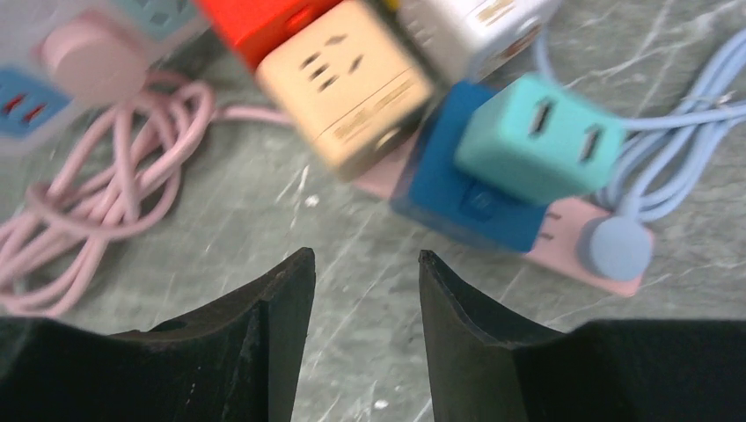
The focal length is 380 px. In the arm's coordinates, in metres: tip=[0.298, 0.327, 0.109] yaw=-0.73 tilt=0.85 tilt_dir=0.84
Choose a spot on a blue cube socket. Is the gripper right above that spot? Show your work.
Blue cube socket: at (464, 208)
Where the gripper would land: (370, 235)
Offset right in the image ≈ 0.041 m
Offset up in the image ≈ 0.019 m
Image right, in the arm's axes = (cos(yaw), sin(yaw)) = (cos(-0.73), sin(-0.73)) = (0.745, -0.667)
Image up, in the arm's axes = (-sin(yaw), cos(yaw)) = (0.667, 0.745)
Move = offset right × image right + offset up × image up = 0.041 × (0.745, -0.667) + 0.019 × (0.667, 0.745) = (0.043, -0.013) m
Target = tip + move = (0.298, 0.327) + (0.043, -0.013) = (0.341, 0.314) m
Distance to move = √(0.043² + (-0.013)²) = 0.045 m
Lined up (within 0.02 m)? 0.045 ≥ 0.02, so no
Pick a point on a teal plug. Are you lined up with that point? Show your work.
Teal plug: at (539, 147)
Where the gripper would land: (370, 235)
Offset right in the image ≈ 0.054 m
Offset up in the image ≈ 0.039 m
Image right, in the arm's axes = (cos(yaw), sin(yaw)) = (cos(-0.73), sin(-0.73)) = (0.745, -0.667)
Image up, in the arm's axes = (-sin(yaw), cos(yaw)) = (0.667, 0.745)
Move = offset right × image right + offset up × image up = 0.054 × (0.745, -0.667) + 0.039 × (0.667, 0.745) = (0.066, -0.007) m
Target = tip + move = (0.298, 0.327) + (0.066, -0.007) = (0.364, 0.320) m
Distance to move = √(0.066² + (-0.007)²) = 0.066 m
Lined up (within 0.02 m)? 0.066 ≥ 0.02, so no
